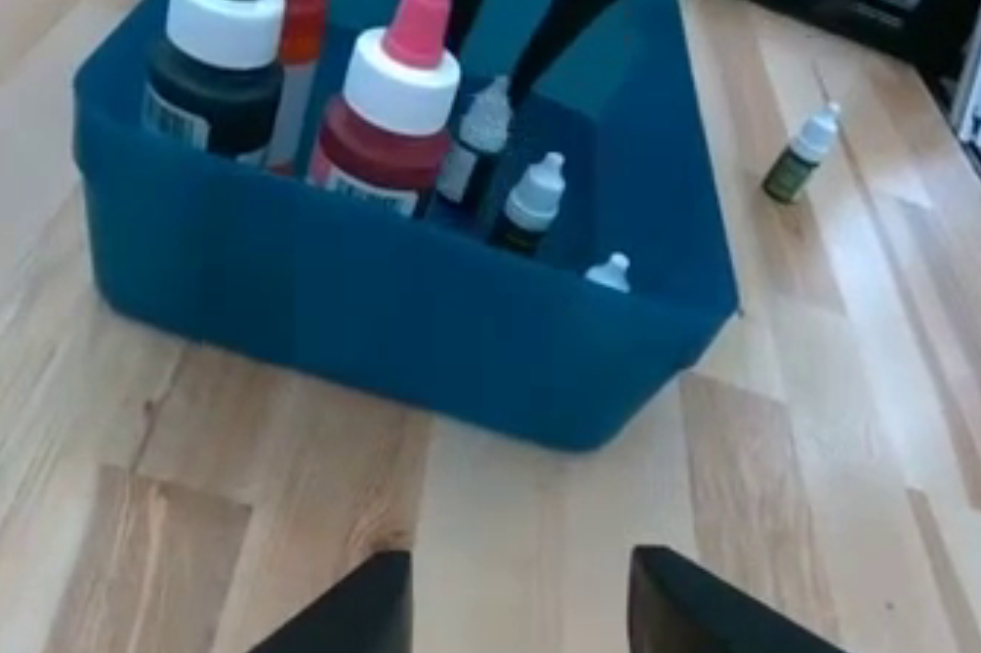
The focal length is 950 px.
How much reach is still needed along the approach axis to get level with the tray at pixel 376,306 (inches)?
7 in
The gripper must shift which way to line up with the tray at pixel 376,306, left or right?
left
